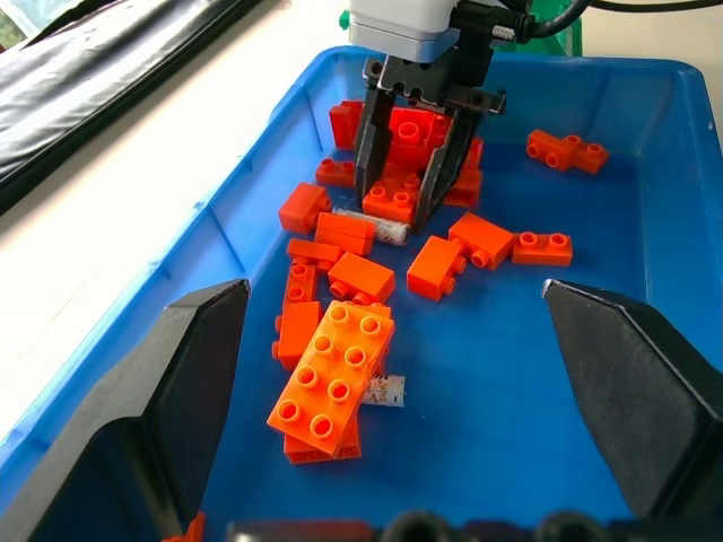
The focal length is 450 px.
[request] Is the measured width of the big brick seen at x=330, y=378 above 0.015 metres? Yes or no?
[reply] Yes
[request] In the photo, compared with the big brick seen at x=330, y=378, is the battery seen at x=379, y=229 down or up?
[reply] up
